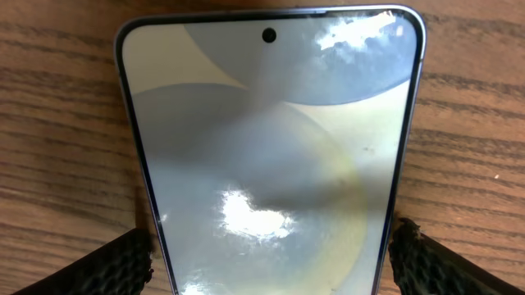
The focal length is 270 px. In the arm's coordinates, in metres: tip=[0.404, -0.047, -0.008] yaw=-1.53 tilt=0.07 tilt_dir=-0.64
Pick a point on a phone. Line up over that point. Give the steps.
Phone: pixel (271, 254)
Where the gripper would land: (260, 242)
Gap right in the picture ~ 0.003 m
Gap up in the picture ~ -0.004 m
Picture right, in the arm's axes = (cos(yaw), sin(yaw)) = (cos(-1.53), sin(-1.53)) = (0.041, -0.999)
Picture up, in the arm's axes = (-sin(yaw), cos(yaw)) = (0.999, 0.041)
Move = gap right * picture right + gap up * picture up = 0.003 * (0.041, -0.999) + (-0.004) * (0.999, 0.041) = (-0.004, -0.003) m
Target = tip + move = (0.404, -0.047) + (-0.004, -0.003) = (0.400, -0.050) m
Distance to move = sqrt((-0.004)**2 + (-0.003)**2) = 0.005 m
Already lined up (within 0.02 m)? 0.005 < 0.02, so yes
